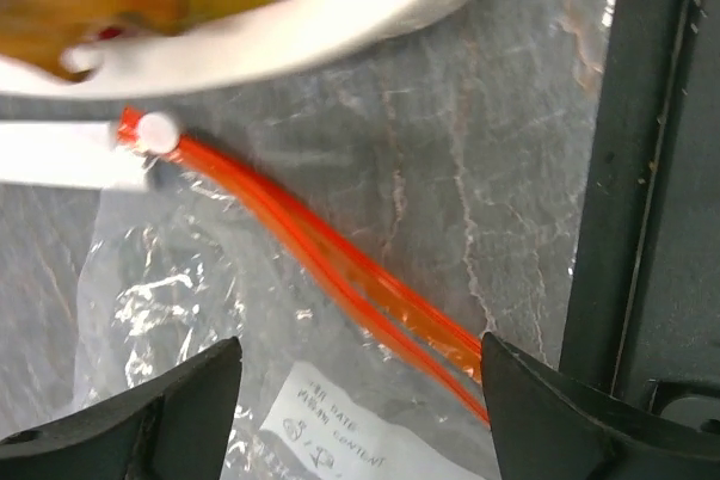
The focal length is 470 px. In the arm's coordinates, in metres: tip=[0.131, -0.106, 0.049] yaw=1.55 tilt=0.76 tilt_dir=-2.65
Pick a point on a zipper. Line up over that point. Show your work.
Zipper: pixel (334, 269)
Going straight down, the gripper lands at: (402, 315)
Offset right in the image ~ -0.026 m
Offset up in the image ~ 0.016 m
Image right, in the arm's axes = (cos(yaw), sin(yaw)) = (cos(1.55), sin(1.55)) = (0.021, 1.000)
Image up, in the arm's axes = (-sin(yaw), cos(yaw)) = (-1.000, 0.021)
Move = offset right * image right + offset up * image up = -0.026 * (0.021, 1.000) + 0.016 * (-1.000, 0.021) = (-0.017, -0.026) m
Target = tip + move = (0.131, -0.106) + (-0.017, -0.026) = (0.114, -0.132) m
Distance to move = sqrt((-0.017)**2 + (-0.026)**2) = 0.031 m
Lined up before moving (within 0.02 m)? 0.031 >= 0.02, so no
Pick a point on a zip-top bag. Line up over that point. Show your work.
Zip-top bag: pixel (179, 299)
Going straight down, the gripper lands at: (402, 315)
Offset right in the image ~ -0.119 m
Offset up in the image ~ -0.006 m (as if seen from straight overhead; perspective puts the point's pixel above the landing spot)
Image right, in the arm's axes = (cos(yaw), sin(yaw)) = (cos(1.55), sin(1.55)) = (0.021, 1.000)
Image up, in the arm's axes = (-sin(yaw), cos(yaw)) = (-1.000, 0.021)
Move = offset right * image right + offset up * image up = -0.119 * (0.021, 1.000) + (-0.006) * (-1.000, 0.021) = (0.004, -0.119) m
Target = tip + move = (0.131, -0.106) + (0.004, -0.119) = (0.135, -0.225) m
Distance to move = sqrt(0.004**2 + (-0.119)**2) = 0.119 m
Lined up before moving (within 0.02 m)? 0.119 >= 0.02, so no
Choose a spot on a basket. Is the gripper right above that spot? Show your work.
Basket: pixel (287, 48)
Going straight down, the gripper lands at: (402, 315)
Offset right in the image ~ 0.008 m (as if seen from straight overhead; perspective puts the point's pixel left of the landing spot)
Offset up in the image ~ 0.076 m
Image right, in the arm's axes = (cos(yaw), sin(yaw)) = (cos(1.55), sin(1.55)) = (0.021, 1.000)
Image up, in the arm's axes = (-sin(yaw), cos(yaw)) = (-1.000, 0.021)
Move = offset right * image right + offset up * image up = 0.008 * (0.021, 1.000) + 0.076 * (-1.000, 0.021) = (-0.076, 0.010) m
Target = tip + move = (0.131, -0.106) + (-0.076, 0.010) = (0.055, -0.096) m
Distance to move = sqrt((-0.076)**2 + 0.010**2) = 0.077 m
Lined up (within 0.02 m)? 0.077 >= 0.02, so no
